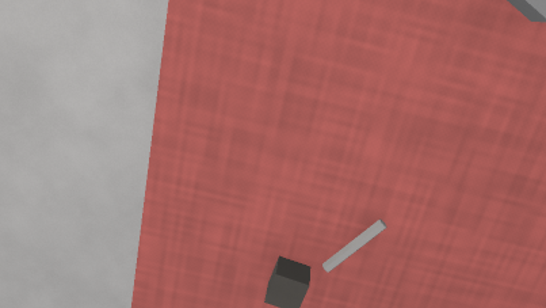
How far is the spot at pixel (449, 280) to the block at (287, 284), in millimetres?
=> 105
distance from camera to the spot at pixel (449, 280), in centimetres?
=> 28
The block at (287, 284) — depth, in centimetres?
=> 26
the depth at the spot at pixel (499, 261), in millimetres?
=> 268
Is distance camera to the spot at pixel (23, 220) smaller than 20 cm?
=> No.
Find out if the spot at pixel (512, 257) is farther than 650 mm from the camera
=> No.
